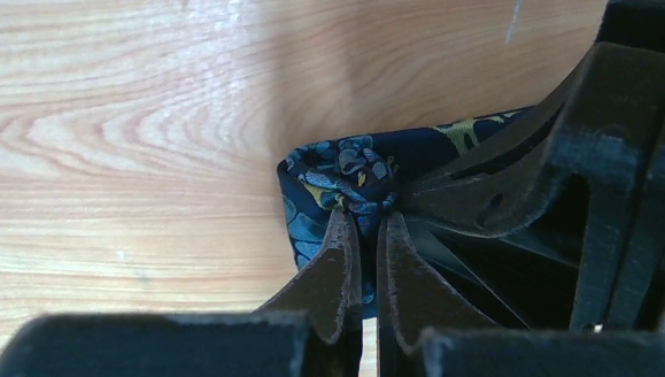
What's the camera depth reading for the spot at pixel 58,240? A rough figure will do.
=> approximately 7 inches
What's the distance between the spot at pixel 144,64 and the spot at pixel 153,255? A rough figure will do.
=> approximately 3 inches
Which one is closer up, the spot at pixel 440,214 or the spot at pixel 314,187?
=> the spot at pixel 440,214
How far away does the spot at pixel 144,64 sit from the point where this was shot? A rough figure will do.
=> approximately 6 inches
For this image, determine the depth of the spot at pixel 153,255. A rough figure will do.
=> approximately 8 inches
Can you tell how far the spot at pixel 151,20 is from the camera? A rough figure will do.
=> approximately 6 inches
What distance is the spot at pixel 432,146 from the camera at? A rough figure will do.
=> approximately 6 inches
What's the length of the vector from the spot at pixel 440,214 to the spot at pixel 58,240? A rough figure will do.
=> approximately 6 inches
